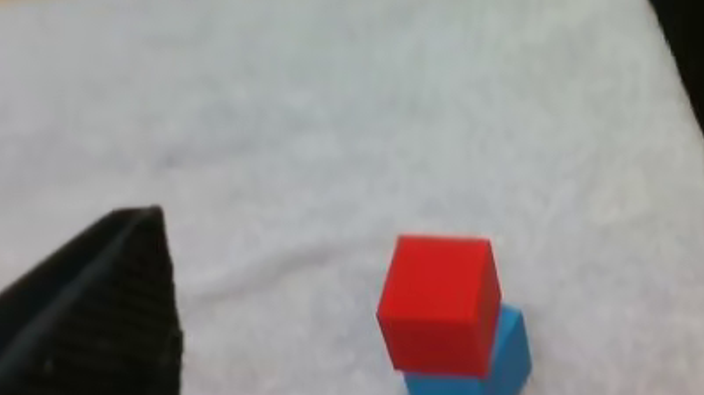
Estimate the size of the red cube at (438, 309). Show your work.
Physical size ≈ 5.3 cm
Opposite edges: (434, 372), (443, 237)
Size in pixels = √((443 − 434)² + (372 − 237)²) = 135 px
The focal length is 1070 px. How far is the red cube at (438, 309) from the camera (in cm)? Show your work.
Depth = focal length × physical size / size in pixels = 1070 × 5.3 / 135 = 42.0 cm
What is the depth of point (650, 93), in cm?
61.2
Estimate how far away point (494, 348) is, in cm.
44.0
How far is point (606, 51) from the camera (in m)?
0.65
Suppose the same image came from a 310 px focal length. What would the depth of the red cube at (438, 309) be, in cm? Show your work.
Depth = focal length × physical size / size in pixels = 310 × 5.3 / 135 = 12.2 cm
